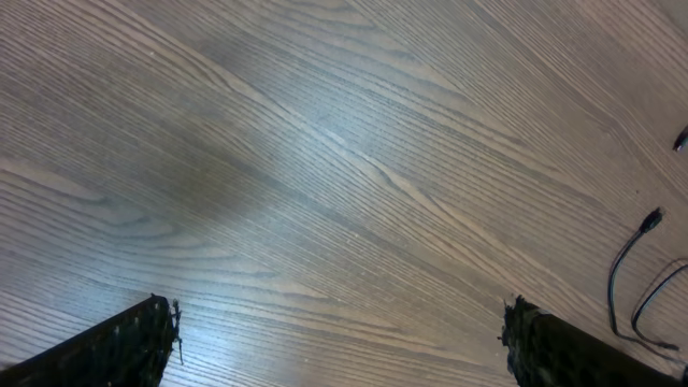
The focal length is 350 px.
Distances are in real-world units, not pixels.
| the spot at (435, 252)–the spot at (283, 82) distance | 0.268m. |
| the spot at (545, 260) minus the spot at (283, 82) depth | 0.132m. |
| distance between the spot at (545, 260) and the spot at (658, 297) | 0.252m. |
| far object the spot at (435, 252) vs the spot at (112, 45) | The spot at (435, 252). |
